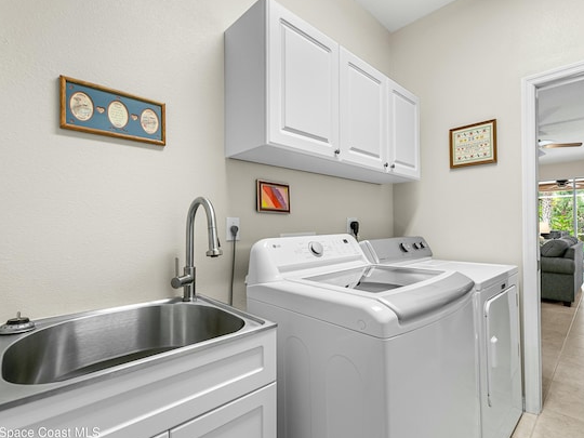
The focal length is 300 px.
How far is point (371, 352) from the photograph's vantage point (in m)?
0.88

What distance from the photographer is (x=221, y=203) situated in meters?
1.54

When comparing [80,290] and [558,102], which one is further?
[558,102]

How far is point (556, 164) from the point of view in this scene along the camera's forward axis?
7.53 m

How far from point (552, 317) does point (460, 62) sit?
3282 millimetres

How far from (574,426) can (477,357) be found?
1099 millimetres

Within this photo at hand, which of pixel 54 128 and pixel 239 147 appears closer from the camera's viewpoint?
pixel 54 128

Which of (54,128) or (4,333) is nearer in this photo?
(4,333)

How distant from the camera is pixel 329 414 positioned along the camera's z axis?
3.29 ft

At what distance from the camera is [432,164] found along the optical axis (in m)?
2.41

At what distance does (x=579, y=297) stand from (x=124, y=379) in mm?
6075

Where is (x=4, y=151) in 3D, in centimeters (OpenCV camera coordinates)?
(-92, -22, 102)

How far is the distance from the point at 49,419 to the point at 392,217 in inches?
98.8

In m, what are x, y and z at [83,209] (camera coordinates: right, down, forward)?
(-0.77, -0.04, 1.15)

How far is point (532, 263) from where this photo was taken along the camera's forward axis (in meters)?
1.89

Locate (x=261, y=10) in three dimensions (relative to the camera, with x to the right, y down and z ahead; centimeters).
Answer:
(-13, -91, 135)

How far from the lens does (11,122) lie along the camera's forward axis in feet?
3.37

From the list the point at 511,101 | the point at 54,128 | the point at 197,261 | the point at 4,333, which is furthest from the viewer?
the point at 511,101

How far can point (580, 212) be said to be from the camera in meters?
7.61

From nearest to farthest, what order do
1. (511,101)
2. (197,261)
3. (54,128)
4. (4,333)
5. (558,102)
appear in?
1. (4,333)
2. (54,128)
3. (197,261)
4. (511,101)
5. (558,102)

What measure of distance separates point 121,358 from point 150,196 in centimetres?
63

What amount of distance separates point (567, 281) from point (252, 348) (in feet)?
16.3

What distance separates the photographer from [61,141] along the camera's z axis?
1.11m
